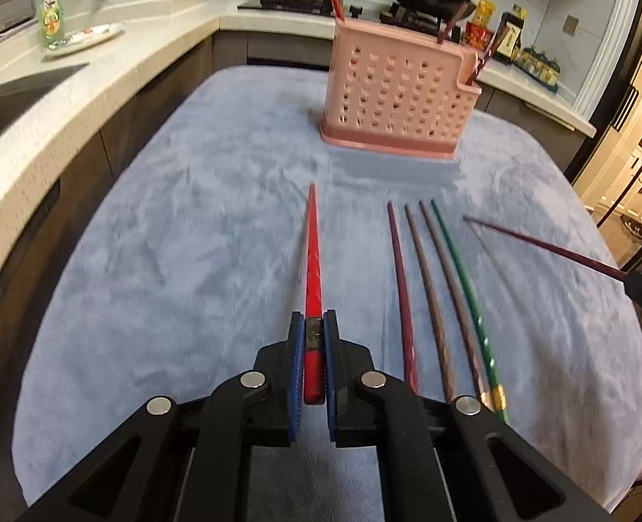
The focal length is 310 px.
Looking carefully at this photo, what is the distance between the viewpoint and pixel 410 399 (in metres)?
0.073

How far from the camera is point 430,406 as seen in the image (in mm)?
76

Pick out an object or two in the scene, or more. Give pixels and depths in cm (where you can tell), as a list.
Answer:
- red chopstick (313, 266)
- pink holder (392, 101): 30.1 cm

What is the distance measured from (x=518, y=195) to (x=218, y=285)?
1.273 feet

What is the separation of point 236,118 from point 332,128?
12.8 centimetres

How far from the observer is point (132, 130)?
0.366m

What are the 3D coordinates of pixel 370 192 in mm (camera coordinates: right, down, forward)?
(51, -68, 302)

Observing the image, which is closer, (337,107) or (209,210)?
(209,210)

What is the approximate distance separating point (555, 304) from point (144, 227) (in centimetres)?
40.6

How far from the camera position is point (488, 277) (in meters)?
0.260

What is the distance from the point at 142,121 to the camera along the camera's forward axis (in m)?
0.387

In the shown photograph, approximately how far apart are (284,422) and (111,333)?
17.4 centimetres

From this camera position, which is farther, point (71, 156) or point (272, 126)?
point (272, 126)

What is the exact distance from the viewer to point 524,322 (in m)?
0.234

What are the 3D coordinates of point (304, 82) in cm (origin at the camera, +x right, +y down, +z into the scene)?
(-2.8, -30.3, 45.8)

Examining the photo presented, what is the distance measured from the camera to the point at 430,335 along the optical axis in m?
0.218

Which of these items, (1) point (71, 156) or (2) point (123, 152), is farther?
(2) point (123, 152)

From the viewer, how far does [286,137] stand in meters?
0.341
